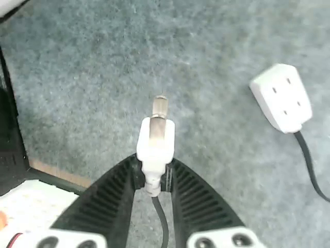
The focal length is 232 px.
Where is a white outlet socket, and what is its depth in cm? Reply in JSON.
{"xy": [281, 98], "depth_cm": 17.7}
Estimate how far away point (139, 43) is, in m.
0.169
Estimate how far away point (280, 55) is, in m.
0.185
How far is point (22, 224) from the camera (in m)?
0.184
